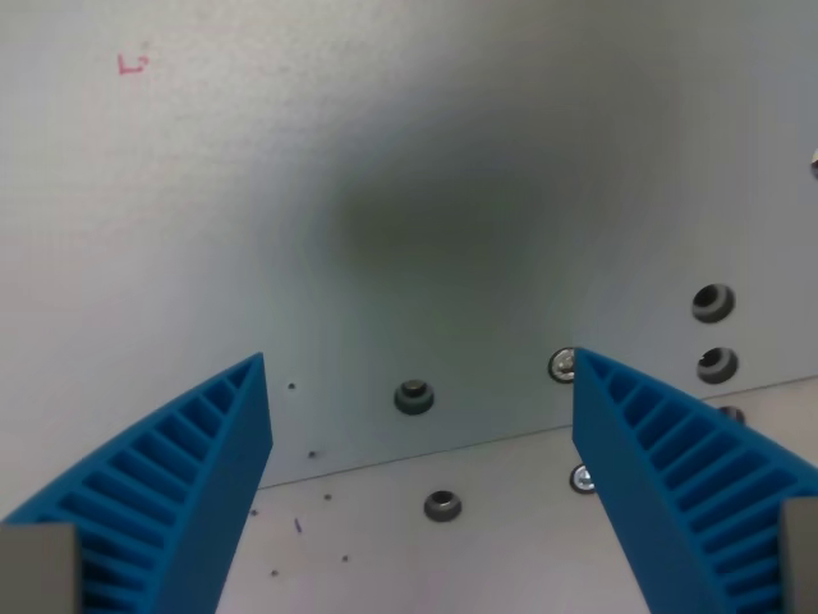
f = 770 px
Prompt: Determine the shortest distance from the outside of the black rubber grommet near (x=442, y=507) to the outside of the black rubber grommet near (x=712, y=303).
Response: Roughly 13.8 centimetres

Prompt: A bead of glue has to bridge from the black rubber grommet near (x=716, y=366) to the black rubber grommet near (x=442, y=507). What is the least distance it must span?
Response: Roughly 12.5 centimetres

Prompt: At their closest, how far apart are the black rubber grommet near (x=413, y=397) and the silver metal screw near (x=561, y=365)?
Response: Roughly 5.3 centimetres

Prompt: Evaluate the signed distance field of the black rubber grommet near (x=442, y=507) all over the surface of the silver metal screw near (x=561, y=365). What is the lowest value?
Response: Roughly 7.6 centimetres

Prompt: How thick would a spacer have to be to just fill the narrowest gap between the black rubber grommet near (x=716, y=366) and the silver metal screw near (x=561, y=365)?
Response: Roughly 5.5 centimetres

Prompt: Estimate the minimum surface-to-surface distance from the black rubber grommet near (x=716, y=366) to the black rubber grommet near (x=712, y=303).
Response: Roughly 1.3 centimetres

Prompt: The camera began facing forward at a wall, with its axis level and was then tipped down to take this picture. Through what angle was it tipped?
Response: Roughly 68 degrees

